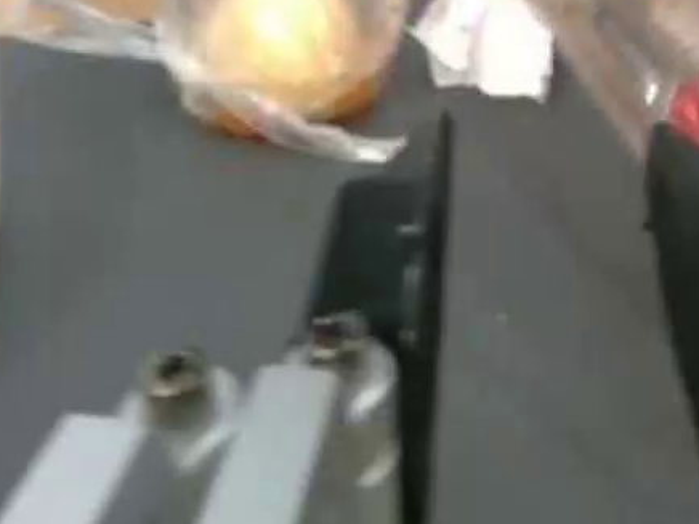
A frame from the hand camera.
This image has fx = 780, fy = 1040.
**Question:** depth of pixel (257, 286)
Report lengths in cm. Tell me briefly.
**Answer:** It's roughly 28 cm from the lens.

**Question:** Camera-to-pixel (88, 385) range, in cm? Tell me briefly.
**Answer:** Depth: 25 cm.

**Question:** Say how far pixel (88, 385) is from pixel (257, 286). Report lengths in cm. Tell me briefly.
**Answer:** It comes to 6 cm.

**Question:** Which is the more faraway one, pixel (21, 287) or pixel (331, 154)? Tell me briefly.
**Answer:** Pixel (331, 154) is the farther one.

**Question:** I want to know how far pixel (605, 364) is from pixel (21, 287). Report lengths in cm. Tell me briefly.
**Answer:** 19 cm

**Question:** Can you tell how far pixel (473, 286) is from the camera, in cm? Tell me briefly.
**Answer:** Estimated at 27 cm.

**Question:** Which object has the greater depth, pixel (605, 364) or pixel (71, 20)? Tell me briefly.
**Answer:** Pixel (71, 20) is deeper.

